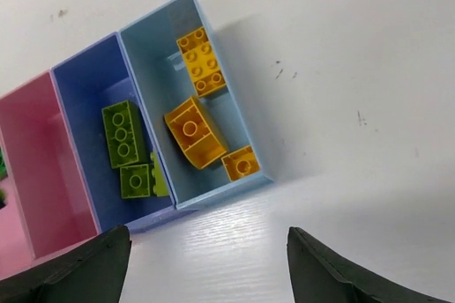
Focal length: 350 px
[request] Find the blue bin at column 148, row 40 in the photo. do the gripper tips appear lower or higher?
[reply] lower
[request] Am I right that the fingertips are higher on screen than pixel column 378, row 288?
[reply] yes
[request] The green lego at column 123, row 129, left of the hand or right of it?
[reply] left
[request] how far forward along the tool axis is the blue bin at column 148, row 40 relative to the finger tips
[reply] ~23.3 cm
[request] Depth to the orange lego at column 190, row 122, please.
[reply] ~30.3 cm
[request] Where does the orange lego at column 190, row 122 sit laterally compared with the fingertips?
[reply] 2.2 cm left
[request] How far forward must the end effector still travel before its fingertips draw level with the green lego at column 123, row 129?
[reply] ~18.6 cm
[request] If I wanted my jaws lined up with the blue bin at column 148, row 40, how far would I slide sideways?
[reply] 6.3 cm left
